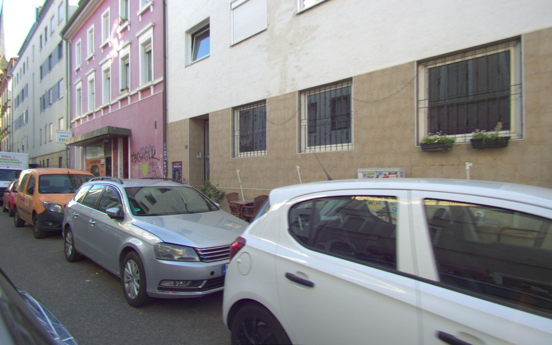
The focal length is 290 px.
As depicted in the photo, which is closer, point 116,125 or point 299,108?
point 299,108

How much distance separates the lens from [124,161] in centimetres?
1407

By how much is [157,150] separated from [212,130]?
11.2ft

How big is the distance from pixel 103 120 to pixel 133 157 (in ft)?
13.7

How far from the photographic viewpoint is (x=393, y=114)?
17.5 ft

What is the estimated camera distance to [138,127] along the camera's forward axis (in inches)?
488

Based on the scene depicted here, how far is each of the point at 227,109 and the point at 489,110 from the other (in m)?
8.98

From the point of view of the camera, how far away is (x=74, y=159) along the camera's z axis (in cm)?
1900

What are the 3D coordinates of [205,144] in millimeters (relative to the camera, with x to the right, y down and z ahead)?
(-2372, -936, 10243)

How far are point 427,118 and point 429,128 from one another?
0.18m

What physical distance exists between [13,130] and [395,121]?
4958 cm

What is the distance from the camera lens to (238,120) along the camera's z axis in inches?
332

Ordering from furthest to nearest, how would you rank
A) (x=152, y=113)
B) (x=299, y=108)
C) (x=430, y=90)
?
1. (x=152, y=113)
2. (x=299, y=108)
3. (x=430, y=90)

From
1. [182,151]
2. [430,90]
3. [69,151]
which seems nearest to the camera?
[430,90]

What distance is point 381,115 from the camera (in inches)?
215

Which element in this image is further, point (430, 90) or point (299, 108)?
point (299, 108)

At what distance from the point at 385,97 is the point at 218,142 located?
16.7 feet

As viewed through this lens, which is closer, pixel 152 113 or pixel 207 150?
pixel 207 150

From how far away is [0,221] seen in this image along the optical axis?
415 inches

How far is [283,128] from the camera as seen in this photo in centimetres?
707

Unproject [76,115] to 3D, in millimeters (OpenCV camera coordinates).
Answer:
(-12936, -3615, 18978)

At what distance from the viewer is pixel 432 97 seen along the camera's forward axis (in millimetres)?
4917

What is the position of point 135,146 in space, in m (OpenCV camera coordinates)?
(-6.00, -1.07, 12.60)
